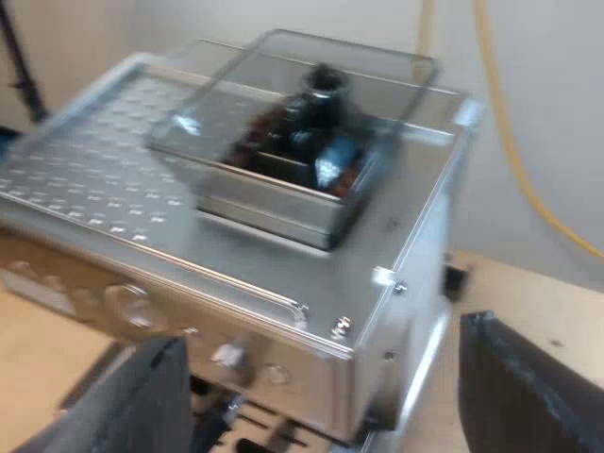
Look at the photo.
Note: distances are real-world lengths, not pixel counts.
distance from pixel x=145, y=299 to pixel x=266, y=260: 3.2 in.
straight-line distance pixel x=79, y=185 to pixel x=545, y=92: 36.8 in.
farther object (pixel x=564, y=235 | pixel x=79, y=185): Pixel x=564, y=235.
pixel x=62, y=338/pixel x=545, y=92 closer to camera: Pixel x=62, y=338.
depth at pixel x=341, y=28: 48.2 in.
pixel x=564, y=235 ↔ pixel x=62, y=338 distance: 40.1 in.
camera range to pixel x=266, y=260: 13.7 in.
